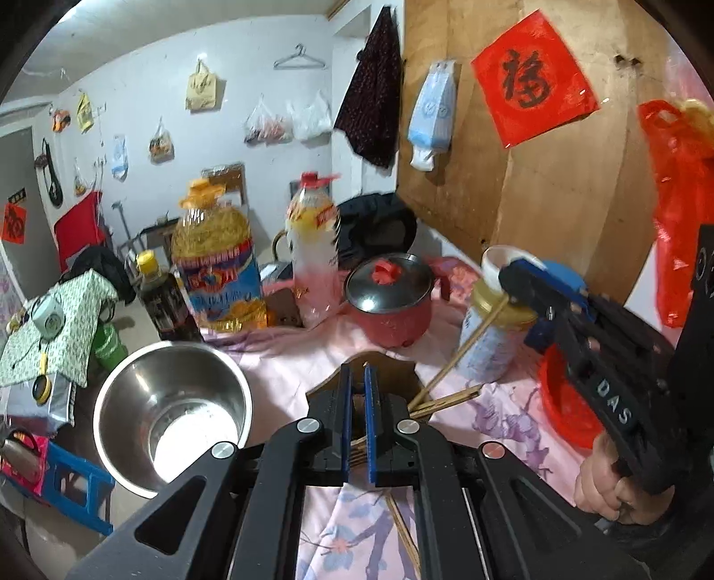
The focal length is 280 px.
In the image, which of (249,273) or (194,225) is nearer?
(194,225)

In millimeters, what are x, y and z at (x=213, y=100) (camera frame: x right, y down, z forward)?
(-1139, -1600, 1491)

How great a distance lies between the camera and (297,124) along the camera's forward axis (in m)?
1.900

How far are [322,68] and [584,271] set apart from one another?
2.398m

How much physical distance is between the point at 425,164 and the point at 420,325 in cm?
63.5

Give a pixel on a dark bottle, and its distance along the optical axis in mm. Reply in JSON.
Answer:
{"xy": [161, 295], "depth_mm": 359}

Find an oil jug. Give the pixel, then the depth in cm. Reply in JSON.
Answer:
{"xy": [214, 268], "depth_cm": 44.8}

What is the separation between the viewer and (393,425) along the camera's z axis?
8.3 cm

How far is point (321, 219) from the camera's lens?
464mm

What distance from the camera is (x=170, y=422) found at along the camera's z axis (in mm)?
377

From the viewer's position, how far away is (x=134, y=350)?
141.0 cm

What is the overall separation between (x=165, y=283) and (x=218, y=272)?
10.9 cm

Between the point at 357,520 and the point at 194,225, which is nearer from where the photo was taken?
the point at 357,520

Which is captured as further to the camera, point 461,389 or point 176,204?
point 176,204

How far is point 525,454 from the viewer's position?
0.361m

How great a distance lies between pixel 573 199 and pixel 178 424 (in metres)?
0.927

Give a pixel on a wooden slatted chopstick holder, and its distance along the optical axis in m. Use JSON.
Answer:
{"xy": [393, 379], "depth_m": 0.337}

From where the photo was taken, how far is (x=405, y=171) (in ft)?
3.676

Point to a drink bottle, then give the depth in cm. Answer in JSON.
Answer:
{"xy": [313, 259], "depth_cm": 51.0}

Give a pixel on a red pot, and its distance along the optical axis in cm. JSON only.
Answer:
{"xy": [388, 299], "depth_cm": 47.5}

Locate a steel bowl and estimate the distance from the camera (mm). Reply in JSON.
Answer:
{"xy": [174, 411], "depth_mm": 393}

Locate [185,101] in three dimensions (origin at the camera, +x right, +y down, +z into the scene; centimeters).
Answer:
(-135.8, -158.7, 138.8)

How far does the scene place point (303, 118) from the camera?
1868mm
